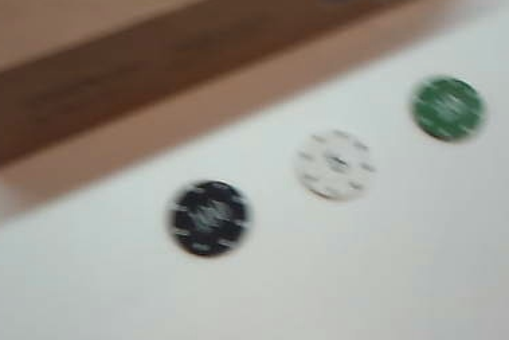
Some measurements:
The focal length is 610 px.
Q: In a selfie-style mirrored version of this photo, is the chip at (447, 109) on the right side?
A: No
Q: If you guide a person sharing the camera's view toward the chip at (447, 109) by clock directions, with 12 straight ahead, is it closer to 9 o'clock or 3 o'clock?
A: 3 o'clock
